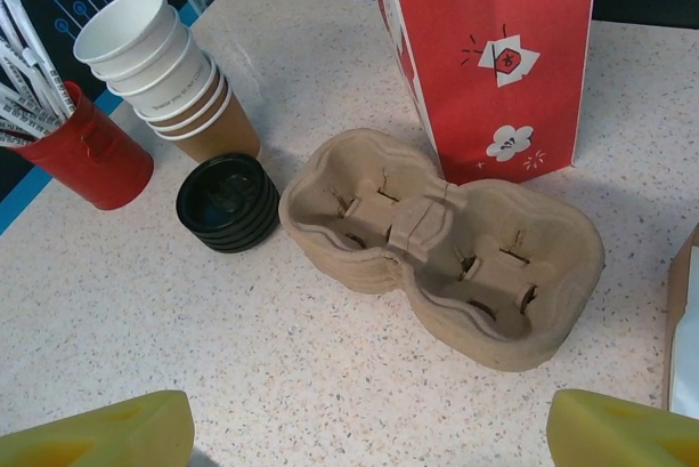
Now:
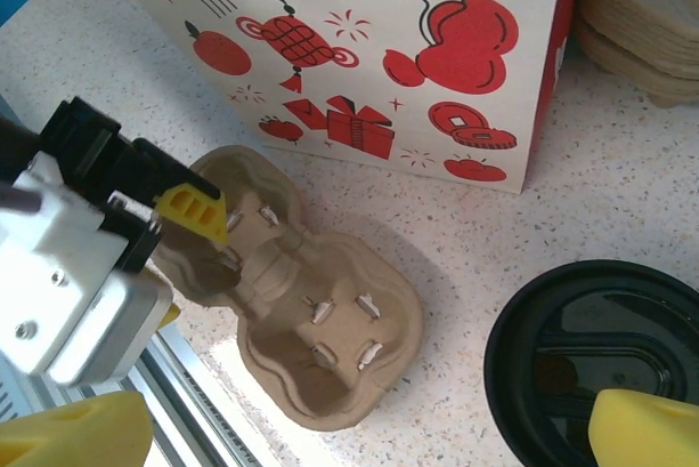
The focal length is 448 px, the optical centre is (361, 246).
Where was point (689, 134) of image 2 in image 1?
[541, 379]
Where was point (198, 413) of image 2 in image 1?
out of view
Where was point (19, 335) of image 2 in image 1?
out of view
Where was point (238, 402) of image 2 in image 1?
out of view
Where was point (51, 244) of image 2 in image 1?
out of view
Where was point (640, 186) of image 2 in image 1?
[512, 441]
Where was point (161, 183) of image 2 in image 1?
moved
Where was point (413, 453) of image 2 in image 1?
out of view
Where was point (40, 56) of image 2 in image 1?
out of view
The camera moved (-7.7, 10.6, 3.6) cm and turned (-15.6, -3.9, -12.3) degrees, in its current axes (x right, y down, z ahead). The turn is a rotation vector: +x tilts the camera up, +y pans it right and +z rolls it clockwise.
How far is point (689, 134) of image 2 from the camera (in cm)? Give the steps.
Match in image 1: (541, 379)
Lens distortion: small
Without the rotation = (541, 379) rotated by (15.6, 3.9, 12.3) degrees = (547, 293)
Shift in y = 293 - 134 = 159 px
Pixels from centre = 293 - 246 = 47 px
Depth = (focal length * move down - pixels from centre * move ahead) / shift = (448 * 10.6 - 47 * 3.6) / 159 = (4748.8 - 169.2) / 159 = 4579.6 / 159 = 28.8 cm
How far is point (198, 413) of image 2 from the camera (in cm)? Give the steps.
Match in image 1: out of view, so can't triangulate
Depth ≈ 31.4 cm
